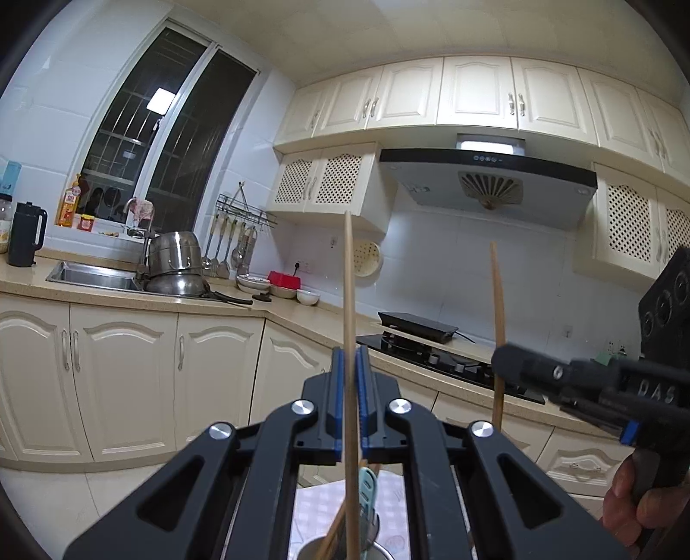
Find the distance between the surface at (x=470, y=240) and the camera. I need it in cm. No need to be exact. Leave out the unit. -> 125
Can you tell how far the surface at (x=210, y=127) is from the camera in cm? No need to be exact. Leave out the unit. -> 124
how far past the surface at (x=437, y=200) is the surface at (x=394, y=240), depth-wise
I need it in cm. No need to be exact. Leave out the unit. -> 20
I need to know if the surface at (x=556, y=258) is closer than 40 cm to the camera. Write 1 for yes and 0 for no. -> 0
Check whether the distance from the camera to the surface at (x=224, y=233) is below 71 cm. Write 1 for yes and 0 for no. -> 0
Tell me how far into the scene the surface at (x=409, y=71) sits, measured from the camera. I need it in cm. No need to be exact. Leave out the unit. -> 103
